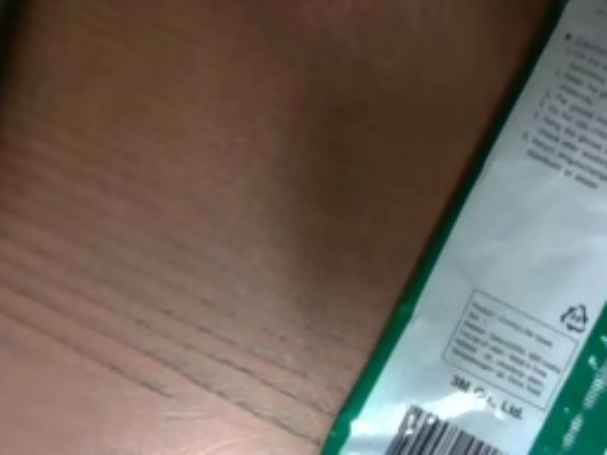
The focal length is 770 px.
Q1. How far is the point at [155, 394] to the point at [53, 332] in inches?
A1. Approximately 1.4 inches.

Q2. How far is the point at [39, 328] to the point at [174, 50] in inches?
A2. Approximately 3.6 inches.

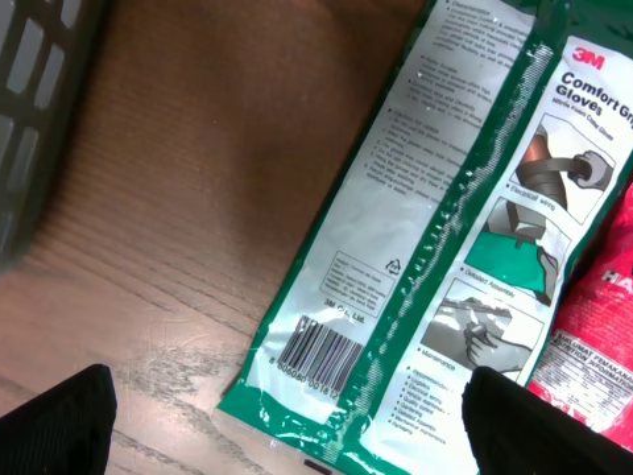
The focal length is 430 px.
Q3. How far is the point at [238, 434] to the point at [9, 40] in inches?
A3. Approximately 8.1 inches.

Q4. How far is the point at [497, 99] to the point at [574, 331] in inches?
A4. Approximately 4.9 inches.

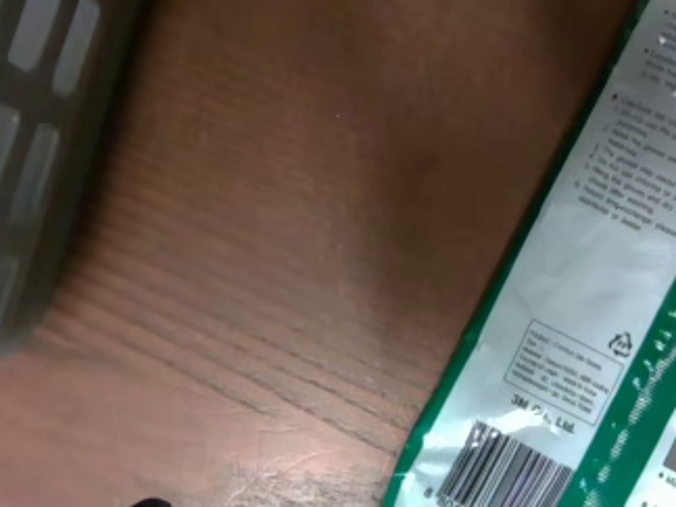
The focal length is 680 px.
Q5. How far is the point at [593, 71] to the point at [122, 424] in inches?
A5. Approximately 7.9 inches.

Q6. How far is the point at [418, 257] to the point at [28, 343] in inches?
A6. Approximately 5.4 inches.

